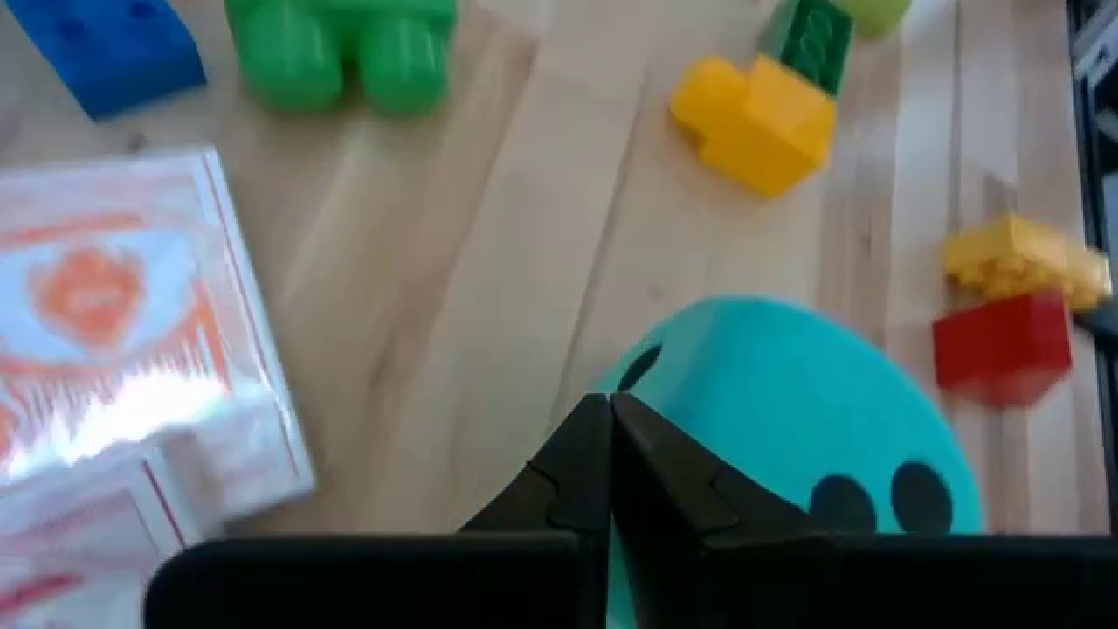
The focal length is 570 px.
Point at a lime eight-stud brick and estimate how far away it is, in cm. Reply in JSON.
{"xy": [304, 37], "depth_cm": 15.4}
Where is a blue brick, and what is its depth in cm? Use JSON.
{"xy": [117, 49], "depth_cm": 14.2}
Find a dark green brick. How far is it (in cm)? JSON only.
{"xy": [806, 41], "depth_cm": 23.8}
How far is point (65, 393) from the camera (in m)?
0.12
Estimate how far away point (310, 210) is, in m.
0.17
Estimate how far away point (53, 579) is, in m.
0.10
